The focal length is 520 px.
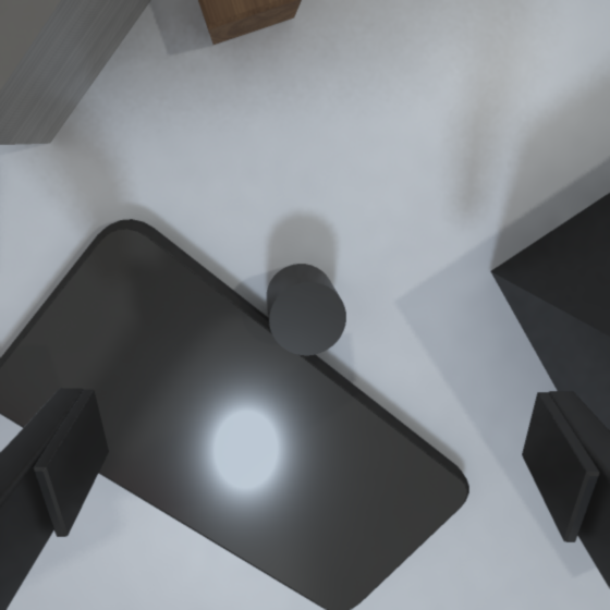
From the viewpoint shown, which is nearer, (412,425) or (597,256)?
(597,256)

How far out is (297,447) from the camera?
0.588ft

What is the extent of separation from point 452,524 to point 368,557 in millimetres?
37

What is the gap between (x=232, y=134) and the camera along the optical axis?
154 millimetres

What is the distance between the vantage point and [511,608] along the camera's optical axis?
225 mm

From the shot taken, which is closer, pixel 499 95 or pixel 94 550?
pixel 499 95

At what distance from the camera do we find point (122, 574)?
197mm

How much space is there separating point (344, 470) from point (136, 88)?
13.9cm

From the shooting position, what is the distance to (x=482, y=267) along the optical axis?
175mm

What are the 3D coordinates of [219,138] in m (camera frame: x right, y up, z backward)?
(-0.025, 0.049, -0.154)

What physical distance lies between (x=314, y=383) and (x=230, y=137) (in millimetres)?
82

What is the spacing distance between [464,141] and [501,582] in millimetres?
181

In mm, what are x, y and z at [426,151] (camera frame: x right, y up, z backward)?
(38, 47, -162)

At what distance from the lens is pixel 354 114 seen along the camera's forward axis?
0.512 feet

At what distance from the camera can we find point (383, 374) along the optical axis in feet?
0.602

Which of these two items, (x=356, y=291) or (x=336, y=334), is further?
(x=356, y=291)

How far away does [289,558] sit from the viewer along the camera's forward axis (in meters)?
0.193
